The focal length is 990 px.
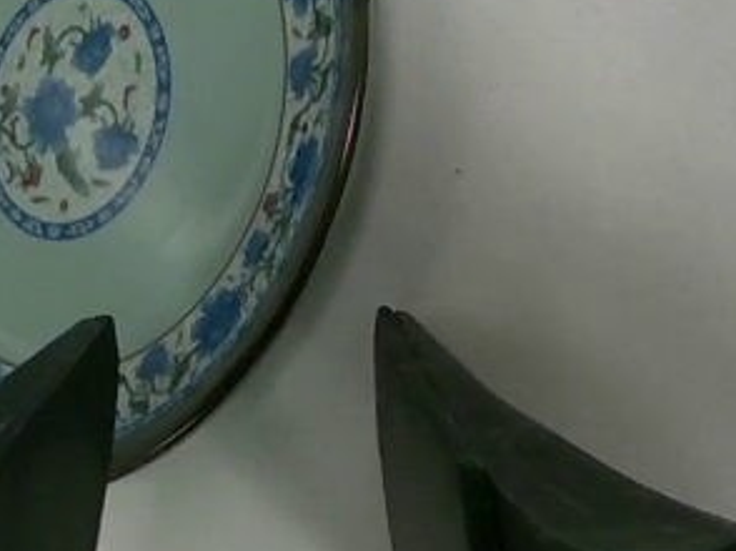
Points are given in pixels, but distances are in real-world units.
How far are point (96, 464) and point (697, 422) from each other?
3.06 inches

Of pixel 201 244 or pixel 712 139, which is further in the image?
pixel 201 244

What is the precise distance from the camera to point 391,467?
0.136 meters

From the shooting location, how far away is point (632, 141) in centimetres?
13.7

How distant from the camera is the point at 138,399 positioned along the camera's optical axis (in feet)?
0.560

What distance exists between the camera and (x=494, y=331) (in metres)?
0.145

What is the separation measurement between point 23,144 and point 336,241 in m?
0.076

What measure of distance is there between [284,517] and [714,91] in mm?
91

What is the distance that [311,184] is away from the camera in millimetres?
152

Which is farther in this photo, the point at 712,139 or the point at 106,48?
the point at 106,48

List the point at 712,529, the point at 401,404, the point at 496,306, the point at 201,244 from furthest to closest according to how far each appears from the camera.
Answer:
the point at 201,244 > the point at 496,306 > the point at 401,404 > the point at 712,529

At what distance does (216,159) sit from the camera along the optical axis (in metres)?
0.169

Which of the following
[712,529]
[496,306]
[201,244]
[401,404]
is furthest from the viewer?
[201,244]

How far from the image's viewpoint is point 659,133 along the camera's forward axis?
0.135 meters

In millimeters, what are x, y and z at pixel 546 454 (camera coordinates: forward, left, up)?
(93, -16, -16)

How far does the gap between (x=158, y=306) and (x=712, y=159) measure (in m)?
0.094

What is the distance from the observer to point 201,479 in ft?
0.559

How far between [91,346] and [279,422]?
44 millimetres

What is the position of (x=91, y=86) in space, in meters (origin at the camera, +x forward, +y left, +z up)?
(0.185, 0.053, 0.036)

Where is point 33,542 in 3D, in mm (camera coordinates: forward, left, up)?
(98, 34, -27)

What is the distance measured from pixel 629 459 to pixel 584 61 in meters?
0.055

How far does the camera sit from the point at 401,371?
12.4cm
